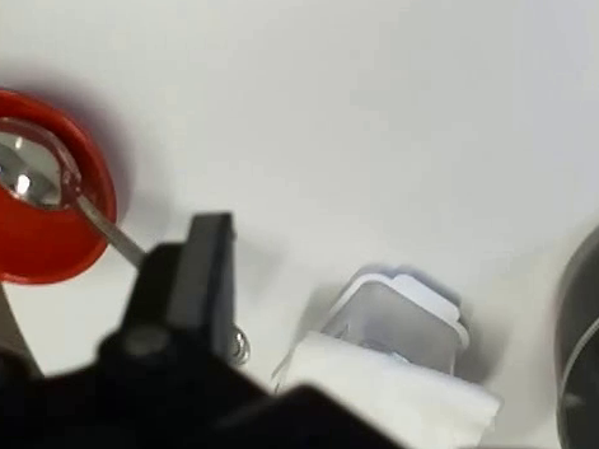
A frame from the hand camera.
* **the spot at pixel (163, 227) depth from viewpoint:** 76.3 cm
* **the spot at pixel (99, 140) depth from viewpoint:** 73.6 cm
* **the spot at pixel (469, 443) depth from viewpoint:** 67.2 cm
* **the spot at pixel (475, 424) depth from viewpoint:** 66.3 cm
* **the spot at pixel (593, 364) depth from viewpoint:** 62.8 cm
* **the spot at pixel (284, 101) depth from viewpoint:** 68.3 cm
